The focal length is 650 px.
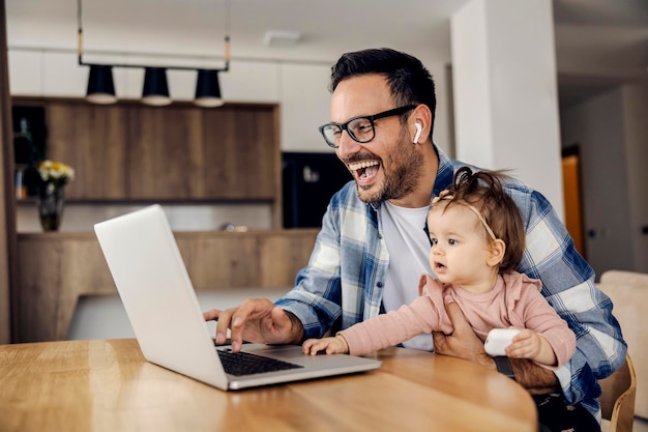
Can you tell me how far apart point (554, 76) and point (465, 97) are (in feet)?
2.09

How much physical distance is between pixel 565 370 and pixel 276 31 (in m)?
4.46

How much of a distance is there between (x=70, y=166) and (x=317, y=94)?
228 cm

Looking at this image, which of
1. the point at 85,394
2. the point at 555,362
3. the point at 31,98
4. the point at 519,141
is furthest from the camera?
the point at 31,98

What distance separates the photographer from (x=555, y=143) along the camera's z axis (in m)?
4.59

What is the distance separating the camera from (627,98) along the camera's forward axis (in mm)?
7160

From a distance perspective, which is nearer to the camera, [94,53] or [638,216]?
[94,53]

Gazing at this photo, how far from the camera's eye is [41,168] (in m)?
3.68

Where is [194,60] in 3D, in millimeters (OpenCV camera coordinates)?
(-1168, -1396, 5836)

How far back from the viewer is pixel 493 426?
656mm

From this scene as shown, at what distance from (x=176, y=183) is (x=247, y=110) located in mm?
944

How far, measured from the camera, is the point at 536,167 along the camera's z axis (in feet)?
14.9

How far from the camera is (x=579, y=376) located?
1154 millimetres

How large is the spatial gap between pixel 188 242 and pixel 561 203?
2.61m

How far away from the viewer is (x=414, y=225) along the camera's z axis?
159 cm

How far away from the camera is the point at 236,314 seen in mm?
1154

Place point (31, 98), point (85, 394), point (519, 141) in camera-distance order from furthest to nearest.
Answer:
point (31, 98)
point (519, 141)
point (85, 394)

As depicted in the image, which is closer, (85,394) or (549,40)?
(85,394)

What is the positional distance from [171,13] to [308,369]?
14.0ft

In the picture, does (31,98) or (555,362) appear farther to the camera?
(31,98)

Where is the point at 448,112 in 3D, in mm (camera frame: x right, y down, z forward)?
(1203, -998, 6262)

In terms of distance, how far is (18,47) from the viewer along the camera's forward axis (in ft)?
17.6

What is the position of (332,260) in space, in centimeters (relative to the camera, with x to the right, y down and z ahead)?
(2, 11, 160)
